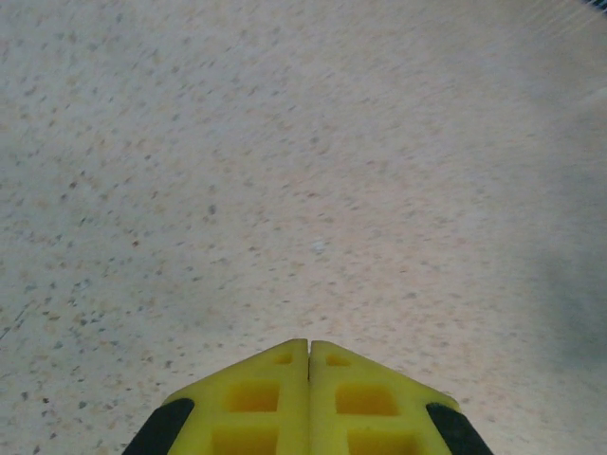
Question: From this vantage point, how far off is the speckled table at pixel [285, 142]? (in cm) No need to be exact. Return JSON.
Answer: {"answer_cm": 23}

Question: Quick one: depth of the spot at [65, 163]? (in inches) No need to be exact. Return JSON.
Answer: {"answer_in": 7}

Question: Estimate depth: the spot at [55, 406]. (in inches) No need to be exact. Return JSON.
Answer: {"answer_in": 6}

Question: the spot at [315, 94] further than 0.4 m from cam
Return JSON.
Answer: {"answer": false}

